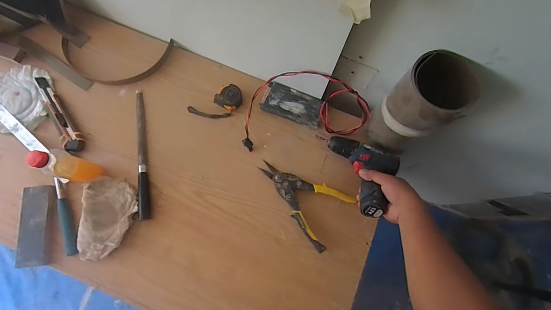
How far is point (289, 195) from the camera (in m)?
0.634
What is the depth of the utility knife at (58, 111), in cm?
68.9
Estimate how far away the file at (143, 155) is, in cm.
67.4
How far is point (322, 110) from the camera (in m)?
0.588
